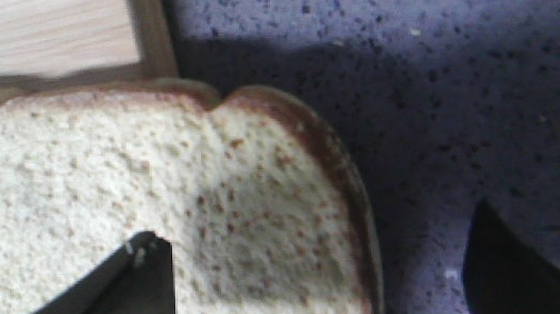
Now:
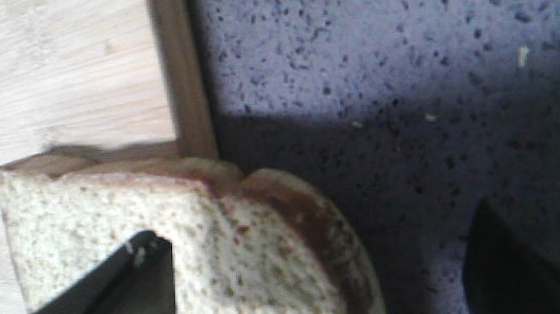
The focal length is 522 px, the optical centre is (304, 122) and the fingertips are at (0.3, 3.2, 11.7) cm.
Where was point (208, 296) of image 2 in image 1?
[193, 217]
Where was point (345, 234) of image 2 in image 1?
[339, 145]
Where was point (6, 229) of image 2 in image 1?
out of view
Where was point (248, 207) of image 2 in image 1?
[242, 118]
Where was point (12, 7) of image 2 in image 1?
out of view
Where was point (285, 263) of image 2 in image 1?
[283, 174]
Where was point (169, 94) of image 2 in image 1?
[131, 11]
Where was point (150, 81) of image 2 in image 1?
out of view
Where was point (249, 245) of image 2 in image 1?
[242, 158]
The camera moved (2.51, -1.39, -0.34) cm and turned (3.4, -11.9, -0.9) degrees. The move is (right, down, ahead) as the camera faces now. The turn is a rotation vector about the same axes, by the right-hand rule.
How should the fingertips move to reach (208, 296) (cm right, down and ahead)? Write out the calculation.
Match in image 1: (193, 217)
Lens distortion: small
Without the rotation = (193, 217) rotated by (-3.4, 11.9, 0.9) degrees = (301, 246)
Disparity in x = 301 - 208 = 93 px
Pixels from centre = 301 - 304 = -3 px
Depth = (focal length * move right - pixels from centre * move ahead) / disparity = (522 * 2.51 - (-3) * (-0.34)) / 93 = (1310.22 - 1.02) / 93 = 1309.2 / 93 = 14.1 cm
Right of the camera = (x - centre x) * depth / focal length = (208 - 304) * 14.1 / 522 = -2.6 cm
Down from the camera = (y - centre y) * depth / focal length = (296 - 122) * 14.1 / 522 = 4.7 cm
From the fingertips = (right, down, depth) - fingertips = (-2.6, 4.7, 14.1) - (0.3, 3.2, 11.7) = (-2.9, 1.5, 2.4) cm
Would the fingertips close on that exact spot? no
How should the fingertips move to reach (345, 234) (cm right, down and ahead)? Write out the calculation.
Match in image 1: (339, 145)
Lens distortion: small
Without the rotation = (339, 145) rotated by (-3.4, 11.9, 0.9) degrees = (451, 179)
Disparity in x = 451 - 345 = 106 px
Pixels from centre = 451 - 304 = 147 px
Depth = (focal length * move right - pixels from centre * move ahead) / disparity = (522 * 2.51 - 147 * (-0.34)) / 106 = (1310.22 - (-49.98)) / 106 = 1360.2 / 106 = 12.8 cm
Right of the camera = (x - centre x) * depth / focal length = (345 - 304) * 12.8 / 522 = 1.0 cm
Down from the camera = (y - centre y) * depth / focal length = (234 - 122) * 12.8 / 522 = 2.7 cm
From the fingertips = (right, down, depth) - fingertips = (1.0, 2.7, 12.8) - (0.3, 3.2, 11.7) = (0.7, -0.5, 1.1) cm
Would the fingertips close on that exact spot? maybe
